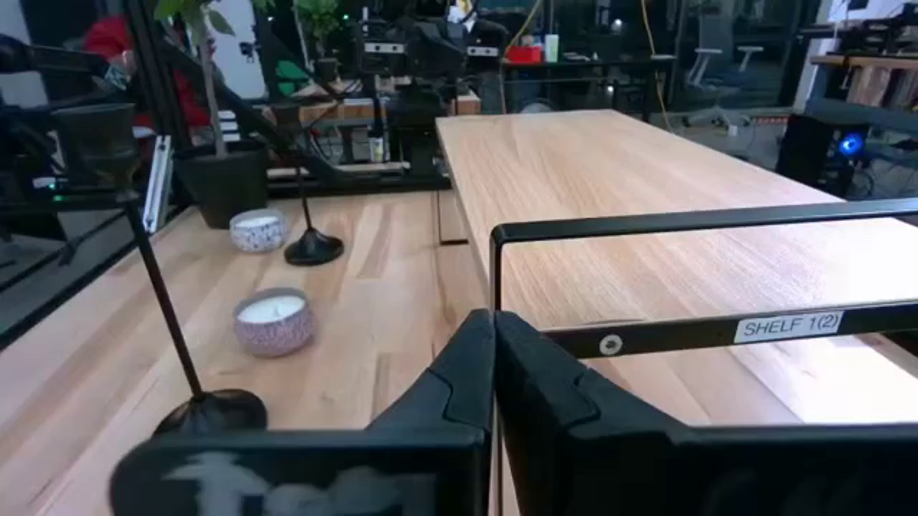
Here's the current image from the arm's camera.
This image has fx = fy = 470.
Could you tell me the width of the low round cup at [273, 338], in inches? Leave out the unit. -> 2.4
At what distance from the camera does the low round cup at [273, 338] appear, in inches? Leave out the unit. -> 14.4
What's the camera depth reading for the blue-patterned cup at [260, 224], in inches? Leave out the unit. -> 21.4
